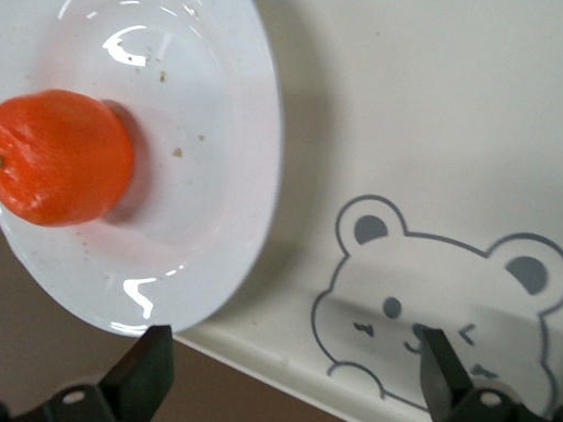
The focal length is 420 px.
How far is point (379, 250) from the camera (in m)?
0.200
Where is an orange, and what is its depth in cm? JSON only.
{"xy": [57, 154], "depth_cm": 20.4}
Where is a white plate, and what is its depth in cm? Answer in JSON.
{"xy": [132, 13], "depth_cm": 22.7}
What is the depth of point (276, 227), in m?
0.223
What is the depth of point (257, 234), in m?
0.190
